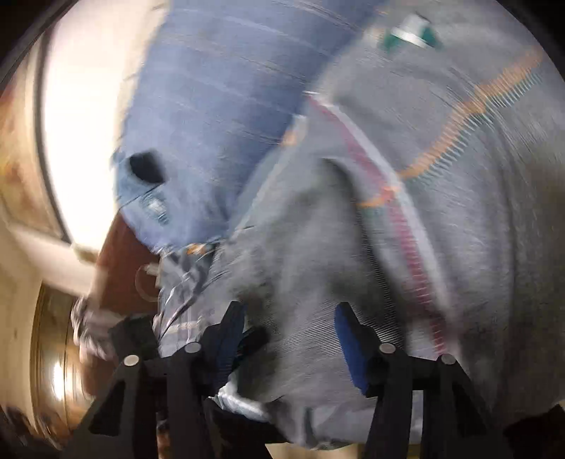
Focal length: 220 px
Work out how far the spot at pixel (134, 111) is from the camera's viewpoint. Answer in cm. About 41.3 centimetres.
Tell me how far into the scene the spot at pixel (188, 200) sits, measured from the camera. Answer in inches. About 23.8 inches.
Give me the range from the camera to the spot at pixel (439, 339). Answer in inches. About 3.8 inches.
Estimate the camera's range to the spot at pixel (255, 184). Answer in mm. About 483 millimetres.
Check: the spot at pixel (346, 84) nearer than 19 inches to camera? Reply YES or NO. YES.
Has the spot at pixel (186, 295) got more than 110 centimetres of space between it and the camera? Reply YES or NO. NO.
